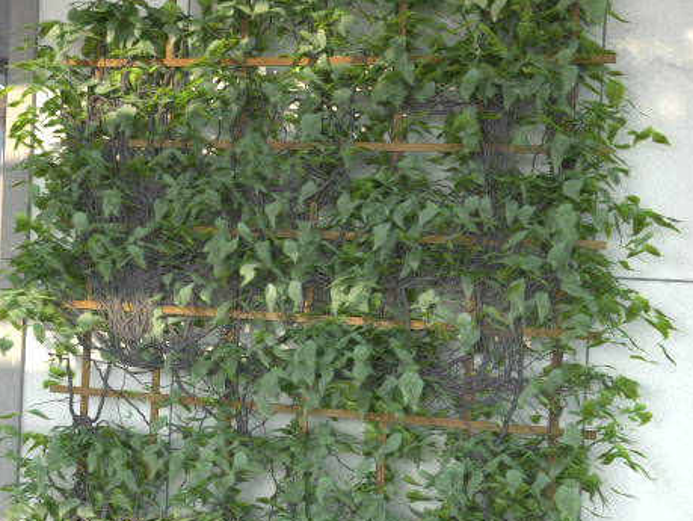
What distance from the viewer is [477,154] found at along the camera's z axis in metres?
3.19

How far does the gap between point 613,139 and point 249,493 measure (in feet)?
4.16

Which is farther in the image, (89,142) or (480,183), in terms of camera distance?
(89,142)

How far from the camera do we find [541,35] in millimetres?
3142

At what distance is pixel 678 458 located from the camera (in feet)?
10.5

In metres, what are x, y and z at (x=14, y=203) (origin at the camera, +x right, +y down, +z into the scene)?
(-0.92, -0.16, 3.63)

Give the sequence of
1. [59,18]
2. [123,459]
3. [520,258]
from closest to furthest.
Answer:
[520,258] < [123,459] < [59,18]

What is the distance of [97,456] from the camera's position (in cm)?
341

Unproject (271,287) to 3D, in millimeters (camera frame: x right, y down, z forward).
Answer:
(-182, 65, 3209)

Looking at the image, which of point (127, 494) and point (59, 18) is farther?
point (59, 18)

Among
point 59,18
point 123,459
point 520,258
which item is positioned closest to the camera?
point 520,258

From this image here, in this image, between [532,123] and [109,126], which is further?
[109,126]

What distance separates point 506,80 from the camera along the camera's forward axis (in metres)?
3.14

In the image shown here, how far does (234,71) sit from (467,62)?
588 mm

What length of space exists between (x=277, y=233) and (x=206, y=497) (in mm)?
695

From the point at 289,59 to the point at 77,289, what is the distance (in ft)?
2.66

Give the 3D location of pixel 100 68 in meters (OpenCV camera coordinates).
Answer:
(-0.64, -0.50, 3.45)

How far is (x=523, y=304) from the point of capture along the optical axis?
3.12 m

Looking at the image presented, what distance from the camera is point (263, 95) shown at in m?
3.37

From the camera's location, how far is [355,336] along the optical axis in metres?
3.19

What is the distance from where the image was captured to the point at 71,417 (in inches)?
142

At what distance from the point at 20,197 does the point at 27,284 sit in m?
0.33

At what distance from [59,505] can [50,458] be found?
0.49 ft
